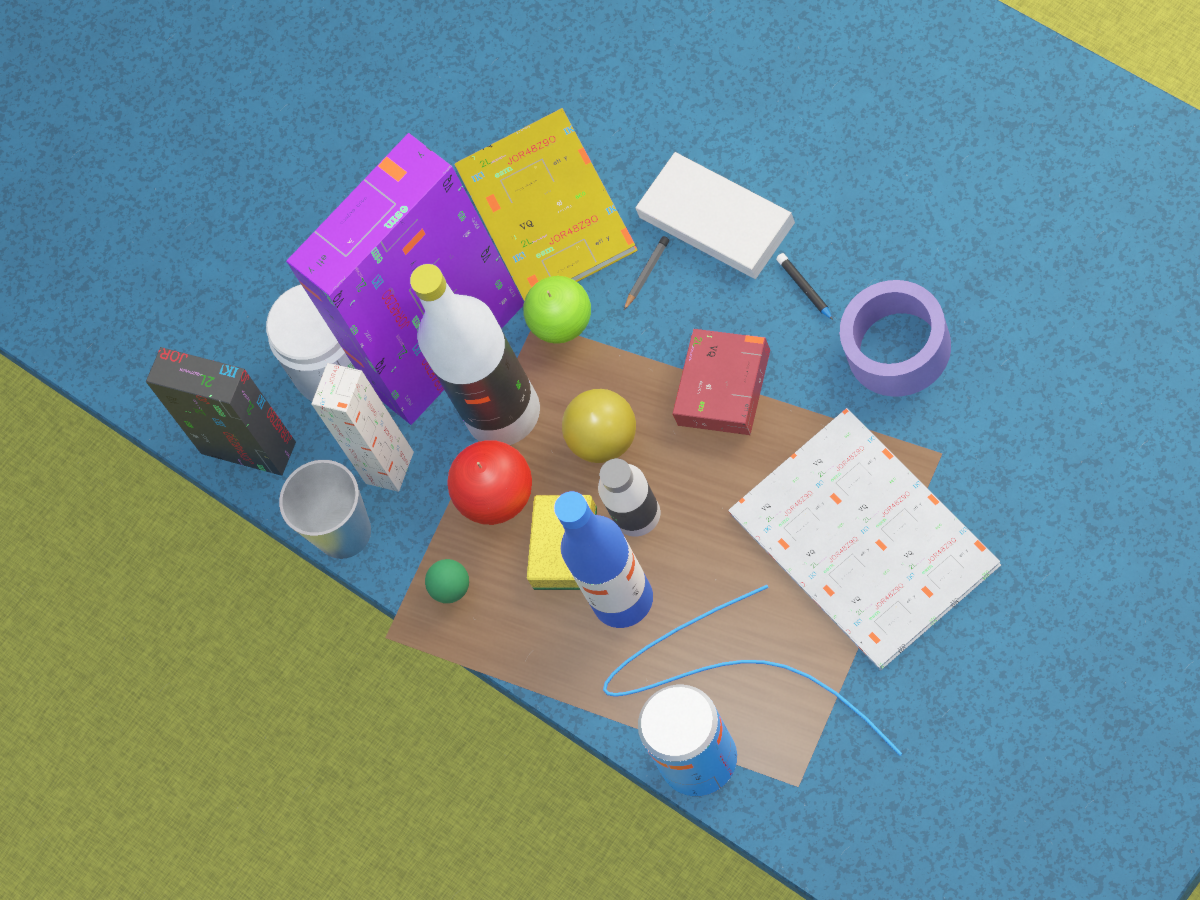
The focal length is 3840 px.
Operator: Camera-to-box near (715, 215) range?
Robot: Approximately 3.80 meters
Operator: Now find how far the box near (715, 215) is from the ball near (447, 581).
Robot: Approximately 0.46 meters
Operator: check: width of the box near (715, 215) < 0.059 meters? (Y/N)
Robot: N
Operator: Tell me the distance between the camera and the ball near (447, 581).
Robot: Approximately 3.68 meters
